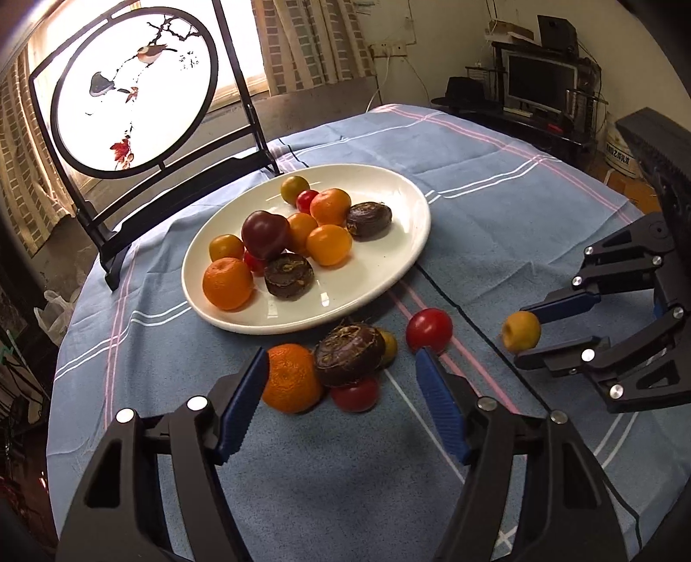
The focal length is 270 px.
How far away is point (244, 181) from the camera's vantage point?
0.454 meters

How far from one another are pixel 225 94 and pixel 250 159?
742 millimetres

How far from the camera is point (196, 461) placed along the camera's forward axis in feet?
0.159

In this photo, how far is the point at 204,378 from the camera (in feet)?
0.601

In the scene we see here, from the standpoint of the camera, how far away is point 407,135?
1.515 ft

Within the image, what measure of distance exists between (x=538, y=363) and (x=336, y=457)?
12.9 cm

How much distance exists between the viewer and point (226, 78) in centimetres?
75.4

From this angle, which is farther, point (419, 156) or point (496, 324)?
point (419, 156)

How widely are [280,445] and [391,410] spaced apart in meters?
0.073

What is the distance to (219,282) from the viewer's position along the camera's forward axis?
19.9 cm

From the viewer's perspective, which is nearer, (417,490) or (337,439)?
(417,490)

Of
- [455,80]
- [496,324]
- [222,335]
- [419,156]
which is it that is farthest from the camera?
[455,80]

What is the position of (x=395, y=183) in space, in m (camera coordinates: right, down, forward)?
(0.060, -0.112, 0.276)

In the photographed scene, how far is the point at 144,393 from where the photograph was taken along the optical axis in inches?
6.77

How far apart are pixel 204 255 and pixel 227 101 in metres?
0.923

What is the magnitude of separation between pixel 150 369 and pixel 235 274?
130 mm

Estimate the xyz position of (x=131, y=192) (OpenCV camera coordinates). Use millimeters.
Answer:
(-347, -152, 317)

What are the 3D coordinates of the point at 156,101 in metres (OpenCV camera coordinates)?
(-0.284, -0.281, 0.259)

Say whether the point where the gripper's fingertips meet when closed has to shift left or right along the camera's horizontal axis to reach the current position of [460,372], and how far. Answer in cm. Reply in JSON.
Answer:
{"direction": "right", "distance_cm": 7.8}

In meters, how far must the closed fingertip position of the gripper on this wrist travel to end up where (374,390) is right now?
0.033

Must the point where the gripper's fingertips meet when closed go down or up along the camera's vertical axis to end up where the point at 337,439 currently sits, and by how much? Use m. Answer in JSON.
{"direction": "down", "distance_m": 0.058}

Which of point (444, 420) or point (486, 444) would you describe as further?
point (444, 420)

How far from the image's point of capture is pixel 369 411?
150mm

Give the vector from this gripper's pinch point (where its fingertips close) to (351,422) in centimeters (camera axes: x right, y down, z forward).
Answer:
(0.6, 4.9, 1.6)

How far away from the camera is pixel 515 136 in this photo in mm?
779

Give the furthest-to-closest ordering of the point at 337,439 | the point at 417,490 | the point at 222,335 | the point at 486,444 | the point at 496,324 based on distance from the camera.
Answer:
the point at 222,335 → the point at 496,324 → the point at 337,439 → the point at 417,490 → the point at 486,444

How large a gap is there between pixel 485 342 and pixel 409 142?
15.89 inches
